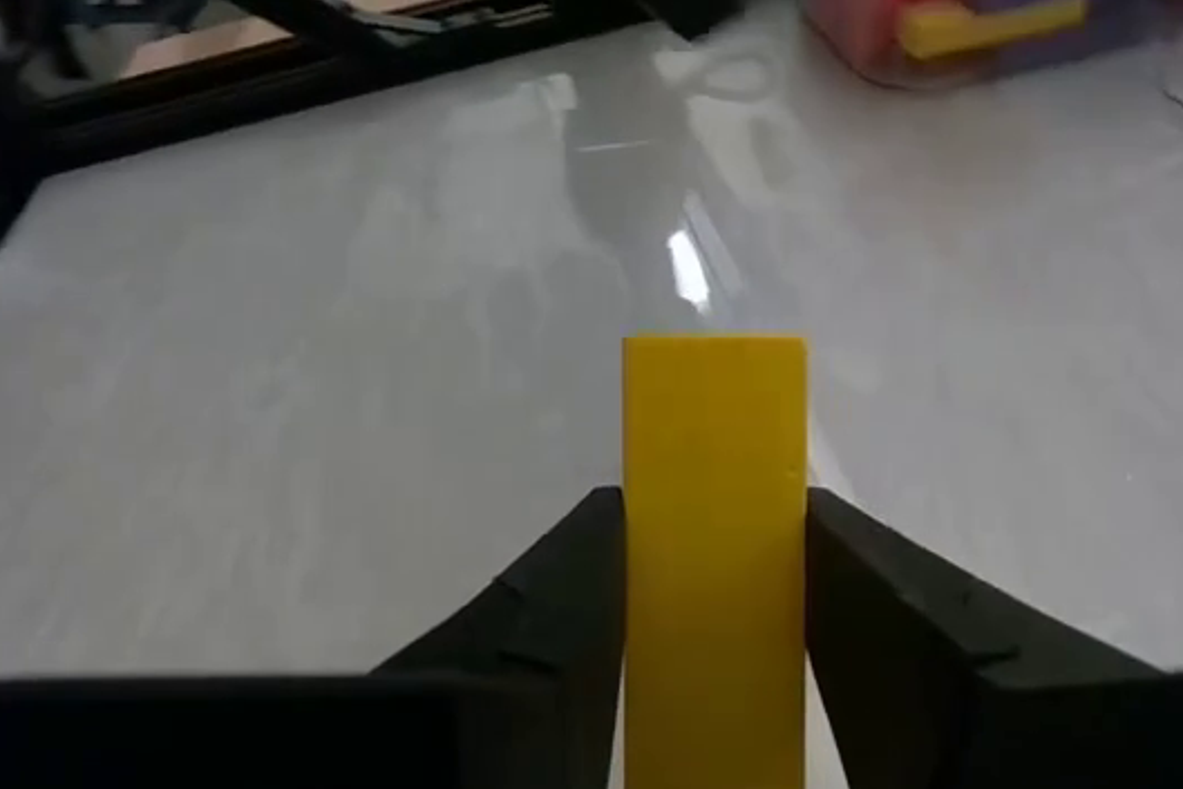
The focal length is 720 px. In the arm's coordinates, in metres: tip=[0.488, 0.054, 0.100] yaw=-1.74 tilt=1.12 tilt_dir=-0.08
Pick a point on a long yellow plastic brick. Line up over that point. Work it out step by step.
Long yellow plastic brick: pixel (716, 512)
Going straight down, the gripper lands at: (705, 522)
Gap right in the image ≈ 0.002 m
Gap up in the image ≈ -0.006 m
Image right, in the arm's axes = (cos(yaw), sin(yaw)) = (cos(-1.74), sin(-1.74)) = (-0.168, -0.986)
Image up, in the arm's axes = (-sin(yaw), cos(yaw)) = (0.986, -0.168)
Move = gap right × image right + gap up × image up = 0.002 × (-0.168, -0.986) + (-0.006) × (0.986, -0.168) = (-0.006, -0.001) m
New position = tip + move = (0.488, 0.054) + (-0.006, -0.001) = (0.482, 0.053) m
Distance to move = √((-0.006)² + (-0.001)²) = 0.006 m
Lined up before the move (within 0.02 m)? 0.006 < 0.02, so yes
